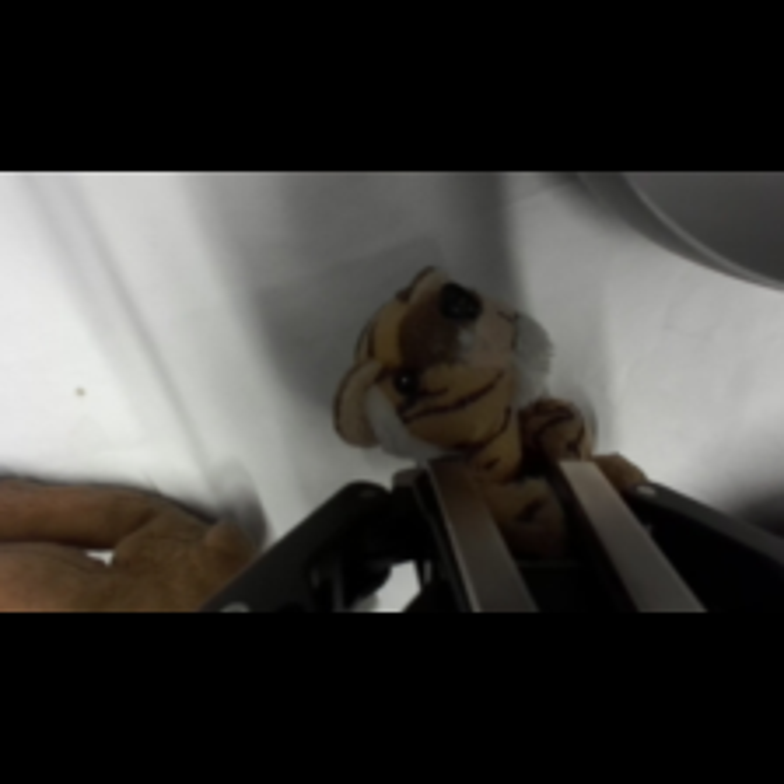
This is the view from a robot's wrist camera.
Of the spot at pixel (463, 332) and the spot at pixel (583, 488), the spot at pixel (583, 488) is higher.
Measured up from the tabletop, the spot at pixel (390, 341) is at 4.3 cm.
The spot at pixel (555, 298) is 0.0 cm above the tabletop.
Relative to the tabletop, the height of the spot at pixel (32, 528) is 2.2 cm.
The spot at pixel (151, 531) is 2.6 cm above the tabletop.
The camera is 16.4 cm above the tabletop.
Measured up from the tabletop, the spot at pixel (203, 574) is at 3.7 cm.
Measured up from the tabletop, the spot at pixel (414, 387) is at 5.1 cm.
